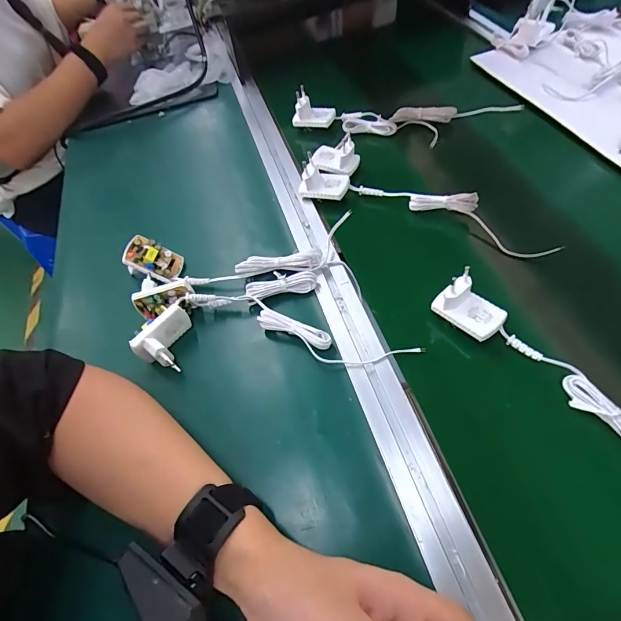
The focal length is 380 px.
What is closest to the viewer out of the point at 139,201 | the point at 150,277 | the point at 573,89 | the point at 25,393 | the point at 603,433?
the point at 25,393

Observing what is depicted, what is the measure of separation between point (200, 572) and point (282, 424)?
0.439ft

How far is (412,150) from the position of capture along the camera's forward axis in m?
0.537

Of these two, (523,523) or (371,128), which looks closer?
(523,523)

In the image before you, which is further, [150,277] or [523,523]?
[150,277]

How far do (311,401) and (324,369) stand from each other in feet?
0.103

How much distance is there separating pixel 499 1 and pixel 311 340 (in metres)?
0.815

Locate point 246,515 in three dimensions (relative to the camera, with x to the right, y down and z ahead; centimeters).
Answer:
(-4.1, 13.2, 24.8)

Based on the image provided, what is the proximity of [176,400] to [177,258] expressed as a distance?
0.555ft

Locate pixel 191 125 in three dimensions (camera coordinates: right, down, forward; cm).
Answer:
(-21.7, -33.8, 70.1)

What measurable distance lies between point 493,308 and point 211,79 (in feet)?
2.213

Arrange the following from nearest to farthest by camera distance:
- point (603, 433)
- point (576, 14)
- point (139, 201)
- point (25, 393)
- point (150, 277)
point (25, 393), point (603, 433), point (150, 277), point (576, 14), point (139, 201)

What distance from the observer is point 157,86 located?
0.731 m

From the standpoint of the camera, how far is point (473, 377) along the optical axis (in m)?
0.378

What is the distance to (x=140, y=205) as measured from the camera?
870 mm

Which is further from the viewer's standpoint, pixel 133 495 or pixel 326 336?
pixel 326 336

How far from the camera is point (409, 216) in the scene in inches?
18.61

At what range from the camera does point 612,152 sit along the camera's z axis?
47.4cm

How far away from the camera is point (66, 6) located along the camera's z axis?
1.077 meters

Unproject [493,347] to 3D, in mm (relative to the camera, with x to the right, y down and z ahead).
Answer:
(172, 35, 361)

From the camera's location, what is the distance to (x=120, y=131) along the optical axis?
70.8 cm

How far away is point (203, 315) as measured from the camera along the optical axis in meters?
0.434

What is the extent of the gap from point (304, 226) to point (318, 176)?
0.217 ft
